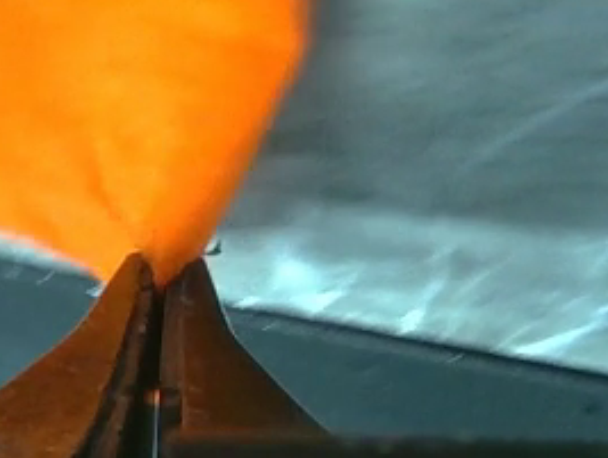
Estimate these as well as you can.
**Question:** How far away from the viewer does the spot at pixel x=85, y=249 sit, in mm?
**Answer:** approx. 162 millimeters

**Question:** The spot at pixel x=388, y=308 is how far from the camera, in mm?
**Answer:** approx. 172 millimeters

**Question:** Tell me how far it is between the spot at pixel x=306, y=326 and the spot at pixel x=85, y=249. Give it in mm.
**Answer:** approx. 51 millimeters

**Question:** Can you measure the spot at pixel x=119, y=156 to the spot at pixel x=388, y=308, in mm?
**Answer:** approx. 60 millimeters

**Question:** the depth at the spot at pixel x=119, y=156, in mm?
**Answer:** approx. 141 millimeters

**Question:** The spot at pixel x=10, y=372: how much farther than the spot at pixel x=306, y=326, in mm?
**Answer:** approx. 76 millimeters

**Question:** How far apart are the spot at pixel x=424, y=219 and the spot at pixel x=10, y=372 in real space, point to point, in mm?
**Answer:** approx. 166 millimeters

